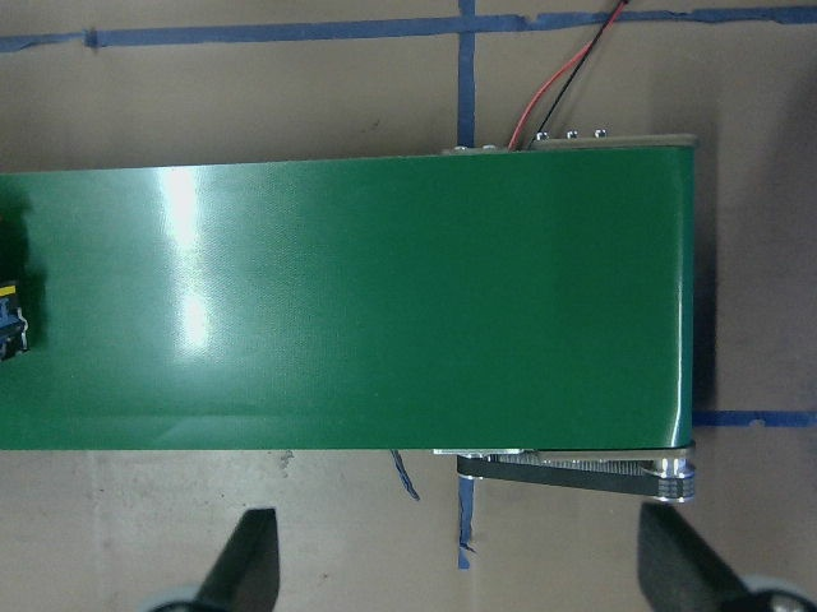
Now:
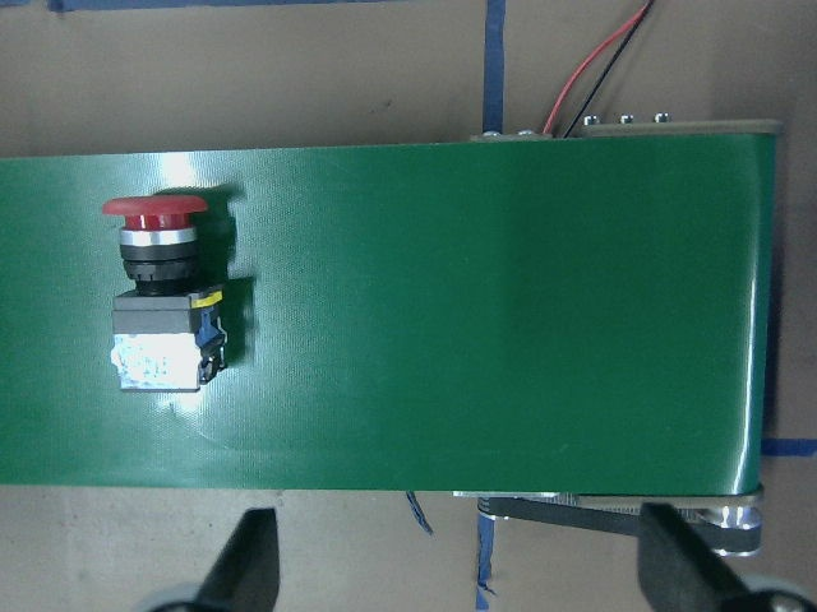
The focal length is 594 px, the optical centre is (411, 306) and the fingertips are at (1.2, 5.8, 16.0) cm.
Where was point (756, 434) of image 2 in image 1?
[686, 397]
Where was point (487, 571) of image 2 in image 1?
[467, 533]
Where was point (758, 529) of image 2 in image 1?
[692, 478]
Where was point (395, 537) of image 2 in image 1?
[386, 503]
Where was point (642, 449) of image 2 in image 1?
[593, 411]
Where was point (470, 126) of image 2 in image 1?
[446, 142]
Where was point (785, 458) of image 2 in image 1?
[725, 427]
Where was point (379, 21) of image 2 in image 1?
[369, 53]
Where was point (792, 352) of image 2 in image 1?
[727, 335]
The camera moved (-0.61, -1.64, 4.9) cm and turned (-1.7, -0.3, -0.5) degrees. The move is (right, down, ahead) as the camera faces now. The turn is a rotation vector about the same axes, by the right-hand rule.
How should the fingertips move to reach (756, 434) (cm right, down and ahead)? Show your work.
Same point in image 1: (686, 397)
Lens distortion: small
With the camera's turn undone = (686, 397) rotated by (1.7, 0.3, 0.5) degrees = (688, 382)
Parallax in x = 688 - 756 = -68 px
Pixels from centre = 688 - 411 = 277 px
Depth = (focal length * move right - pixels from centre * move ahead) / parallax = (594 * (-0.61) - 277 * 4.9) / (-68) = (-362.34 - 1357.3) / (-68) = -1719.64 / (-68) = 25.3 cm
Right of the camera = (x - centre x) * depth / focal length = (756 - 411) * 25.3 / 594 = 14.7 cm
Down from the camera = (y - centre y) * depth / focal length = (434 - 306) * 25.3 / 594 = 5.5 cm
From the fingertips = (right, down, depth) - fingertips = (14.7, 5.5, 25.3) - (1.2, 5.8, 16.0) = (13.5, -0.3, 9.3) cm
Between the fingers? no
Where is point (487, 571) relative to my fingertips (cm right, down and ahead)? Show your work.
Same point in image 1: (467, 533)
Lens distortion: small
With the camera's turn undone = (467, 533) rotated by (1.7, 0.3, 0.5) degrees = (468, 514)
Parallax in y = 514 - 571 = -57 px
Pixels from centre = 514 - 306 = 208 px
Depth = (focal length * move down - pixels from centre * move ahead) / parallax = (594 * (-1.64) - 208 * 4.9) / (-57) = (-974.16 - 1019.2) / (-57) = -1993.36 / (-57) = 35.0 cm
Right of the camera = (x - centre x) * depth / focal length = (487 - 411) * 35.0 / 594 = 4.5 cm
Down from the camera = (y - centre y) * depth / focal length = (571 - 306) * 35.0 / 594 = 15.6 cm
From the fingertips = (right, down, depth) - fingertips = (4.5, 15.6, 35.0) - (1.2, 5.8, 16.0) = (3.3, 9.8, 19.0) cm
Between the fingers? no
